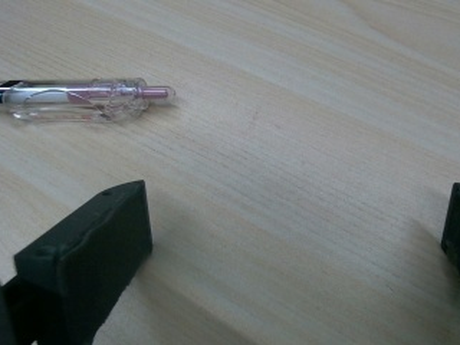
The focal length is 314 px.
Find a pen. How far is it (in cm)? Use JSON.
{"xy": [72, 98], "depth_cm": 11.4}
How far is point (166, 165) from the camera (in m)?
0.110
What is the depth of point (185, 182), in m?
0.107
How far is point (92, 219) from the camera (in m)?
0.063
